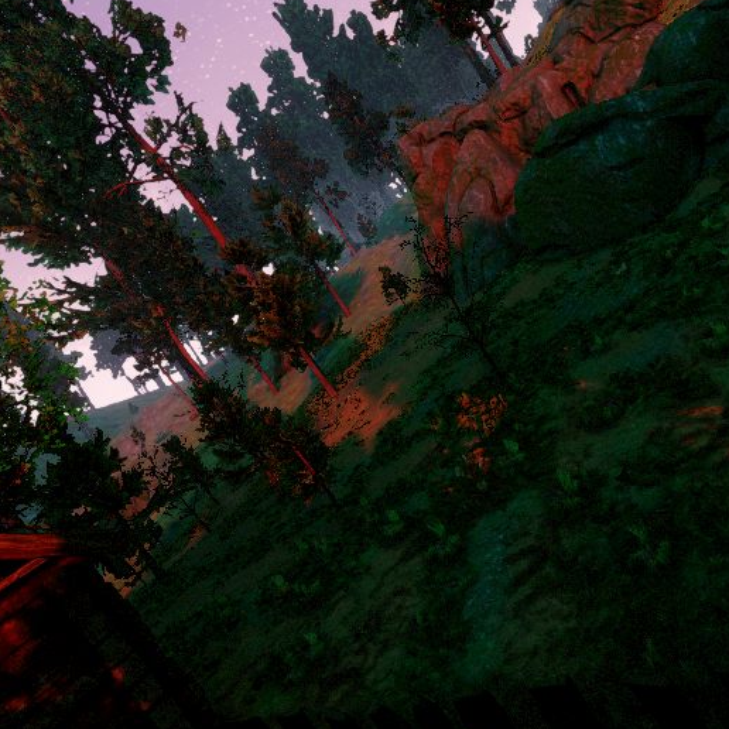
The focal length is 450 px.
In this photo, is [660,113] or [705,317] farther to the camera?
[660,113]

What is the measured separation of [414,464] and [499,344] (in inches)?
235

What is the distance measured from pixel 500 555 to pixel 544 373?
654cm

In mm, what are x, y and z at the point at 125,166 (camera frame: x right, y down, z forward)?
(-29621, -24522, 58660)

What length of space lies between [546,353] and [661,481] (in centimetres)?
834

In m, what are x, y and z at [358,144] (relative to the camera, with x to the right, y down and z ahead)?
(-0.72, -29.16, 61.75)

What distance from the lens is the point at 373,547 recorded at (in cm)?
944

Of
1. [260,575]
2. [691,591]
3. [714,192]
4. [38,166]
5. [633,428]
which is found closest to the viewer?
[691,591]

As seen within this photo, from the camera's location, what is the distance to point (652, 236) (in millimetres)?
14192

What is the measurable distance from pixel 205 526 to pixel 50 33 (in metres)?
48.4

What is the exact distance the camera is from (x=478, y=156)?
27816mm

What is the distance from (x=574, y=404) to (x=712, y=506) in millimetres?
4979

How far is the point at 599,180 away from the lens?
16784mm

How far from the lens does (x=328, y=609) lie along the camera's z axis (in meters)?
8.13

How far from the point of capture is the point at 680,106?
16.1 m

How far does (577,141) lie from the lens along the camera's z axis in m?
17.5

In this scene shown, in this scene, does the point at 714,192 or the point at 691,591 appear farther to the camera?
the point at 714,192

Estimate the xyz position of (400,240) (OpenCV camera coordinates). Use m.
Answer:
(5.08, -16.94, 63.05)

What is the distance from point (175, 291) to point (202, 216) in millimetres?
9619

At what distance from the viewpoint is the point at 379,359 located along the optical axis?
28291mm

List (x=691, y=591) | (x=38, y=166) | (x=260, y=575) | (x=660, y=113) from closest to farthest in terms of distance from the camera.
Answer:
1. (x=691, y=591)
2. (x=260, y=575)
3. (x=660, y=113)
4. (x=38, y=166)

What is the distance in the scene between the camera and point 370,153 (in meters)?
65.8

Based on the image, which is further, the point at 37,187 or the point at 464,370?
the point at 37,187
